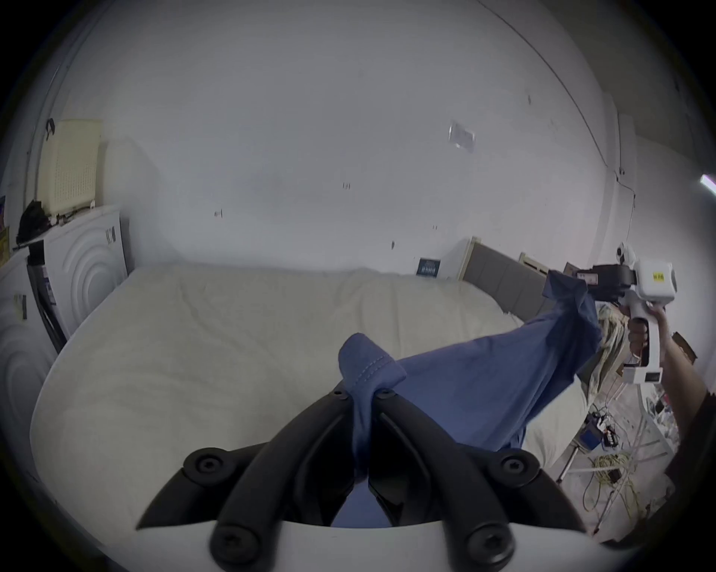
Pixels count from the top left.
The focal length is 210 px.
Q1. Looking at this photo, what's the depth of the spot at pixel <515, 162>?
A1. 120.0 centimeters.

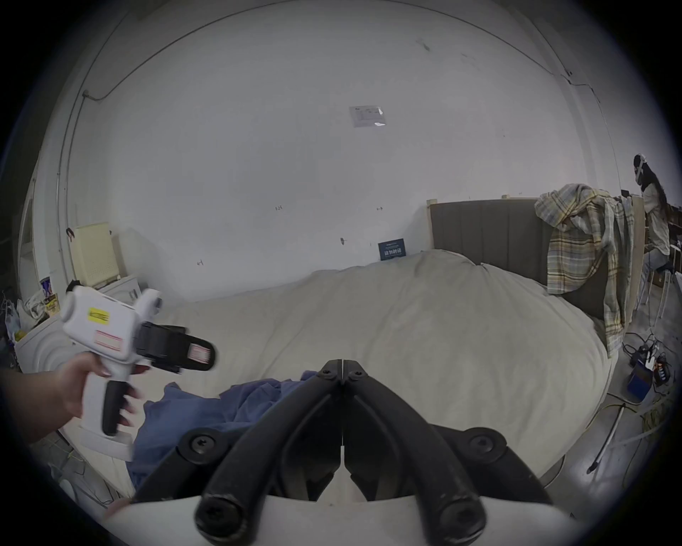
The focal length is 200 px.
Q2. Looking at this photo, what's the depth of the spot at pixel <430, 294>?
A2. 65.0 centimeters.

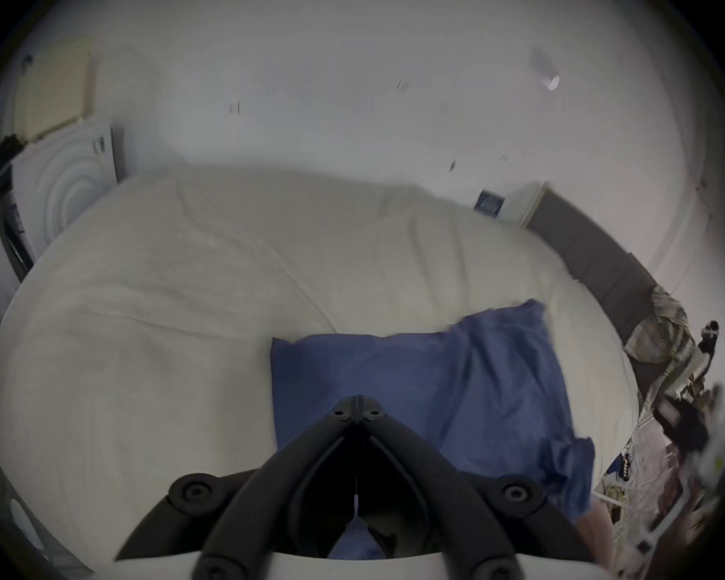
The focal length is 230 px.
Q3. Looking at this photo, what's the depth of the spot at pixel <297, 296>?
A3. 33.1 centimeters.

